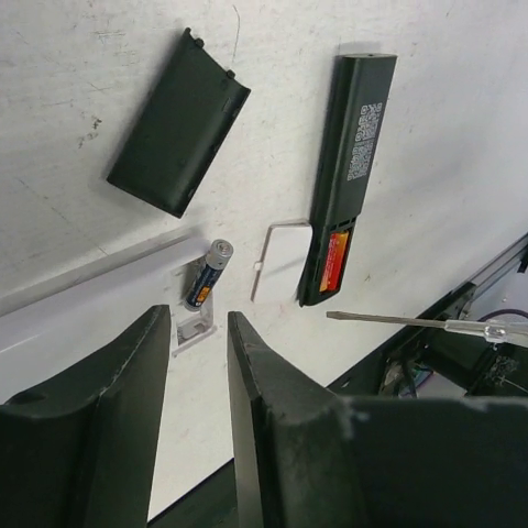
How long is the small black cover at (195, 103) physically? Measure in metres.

Somewhere around 0.061 m.

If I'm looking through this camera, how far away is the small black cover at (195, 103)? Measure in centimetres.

About 16.8 cm from the camera.

